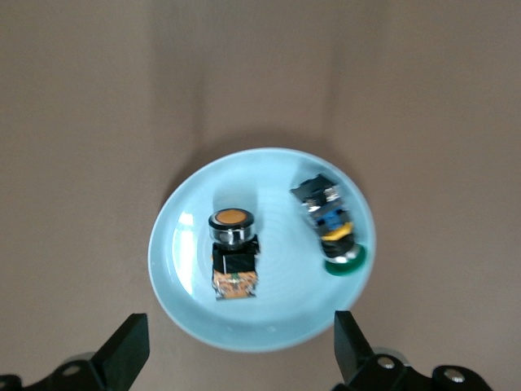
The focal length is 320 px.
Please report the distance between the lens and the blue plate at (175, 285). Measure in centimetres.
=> 27.0 centimetres
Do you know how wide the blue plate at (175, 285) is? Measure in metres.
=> 0.185 metres
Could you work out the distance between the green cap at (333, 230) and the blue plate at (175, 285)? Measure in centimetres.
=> 14.1 centimetres
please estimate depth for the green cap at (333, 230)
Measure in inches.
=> 9.3 inches
